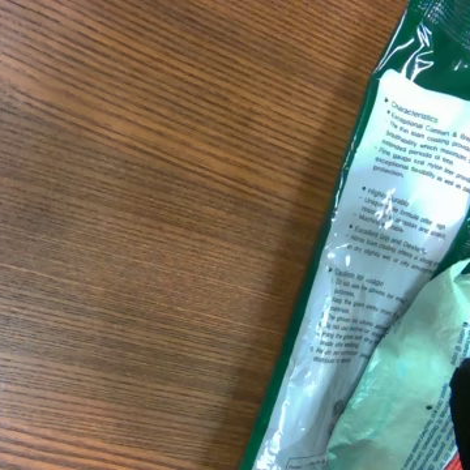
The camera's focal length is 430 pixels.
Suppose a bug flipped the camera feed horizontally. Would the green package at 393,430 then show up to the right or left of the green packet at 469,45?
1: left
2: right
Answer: 2
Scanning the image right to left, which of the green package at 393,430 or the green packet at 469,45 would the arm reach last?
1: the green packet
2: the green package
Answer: 2
